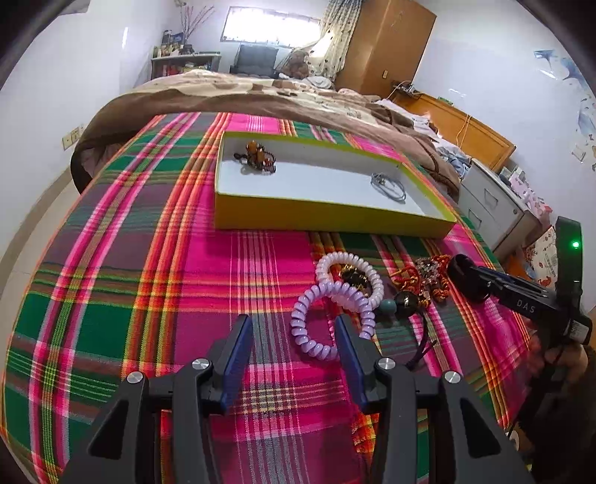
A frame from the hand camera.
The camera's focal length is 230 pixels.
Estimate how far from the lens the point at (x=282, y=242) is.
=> approx. 18.3 cm
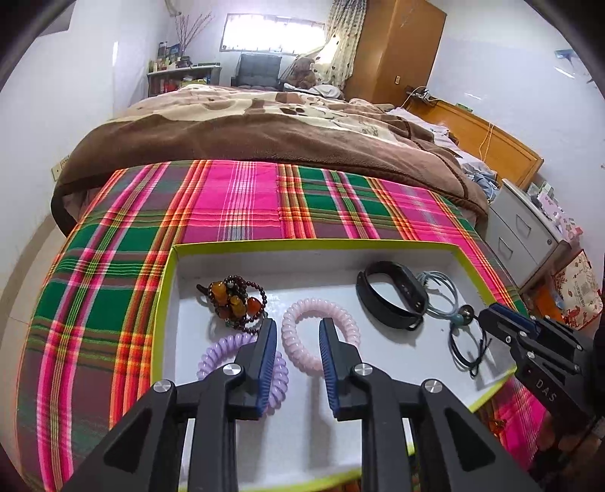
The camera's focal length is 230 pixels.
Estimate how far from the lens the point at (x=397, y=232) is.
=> approx. 26.6 cm
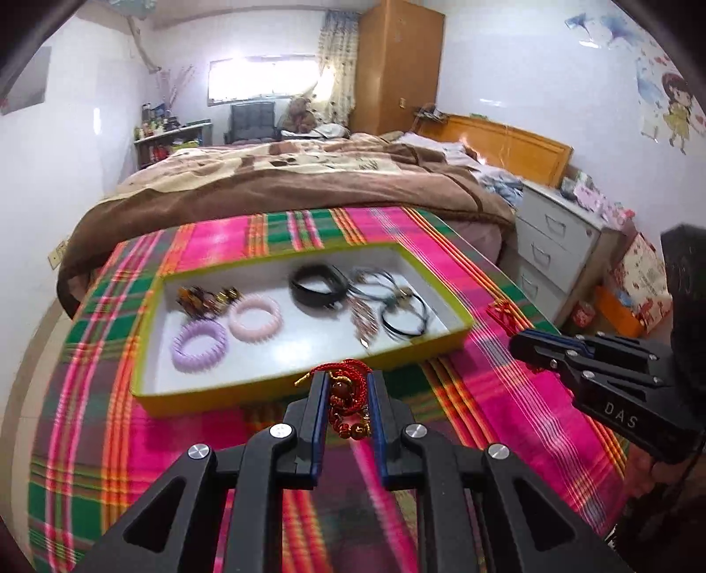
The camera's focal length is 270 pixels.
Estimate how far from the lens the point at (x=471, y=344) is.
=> approx. 24.6 cm
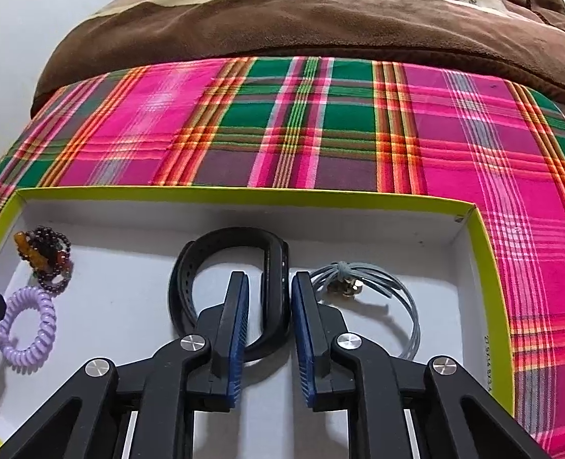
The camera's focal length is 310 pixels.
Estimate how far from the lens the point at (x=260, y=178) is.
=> approx. 18.8 cm
